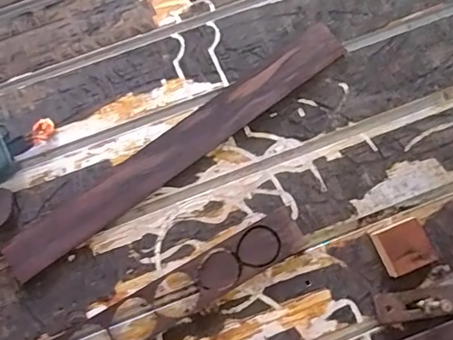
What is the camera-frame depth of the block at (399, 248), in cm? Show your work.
Opposite edges: (379, 257), (428, 236)
Actual span across the view ~ 5.7 cm
Apparent span = sqrt((428 - 379)**2 + (257 - 236)**2) = 53 px
Focal length ~ 480 px
Distance = focal length * actual span / apparent span = 480 * 5.7 / 53 = 51.6 cm
